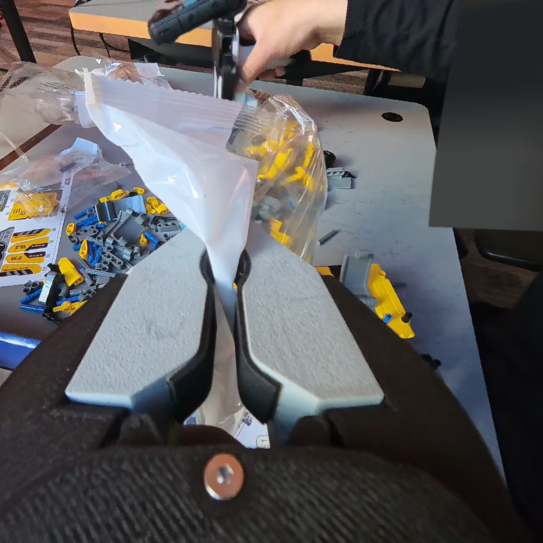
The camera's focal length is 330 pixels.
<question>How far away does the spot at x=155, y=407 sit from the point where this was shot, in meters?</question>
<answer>Approximately 0.066 m.</answer>
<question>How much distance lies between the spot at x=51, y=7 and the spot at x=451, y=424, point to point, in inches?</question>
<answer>It's about 182.0 in.</answer>
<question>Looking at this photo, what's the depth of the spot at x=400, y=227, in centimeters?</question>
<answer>41.4 cm from the camera.</answer>
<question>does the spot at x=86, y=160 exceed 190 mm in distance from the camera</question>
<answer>Yes.</answer>
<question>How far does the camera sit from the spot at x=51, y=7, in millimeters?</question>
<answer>2951 mm from the camera.</answer>
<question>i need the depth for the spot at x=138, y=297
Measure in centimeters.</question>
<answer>It's 8.4 cm away.</answer>
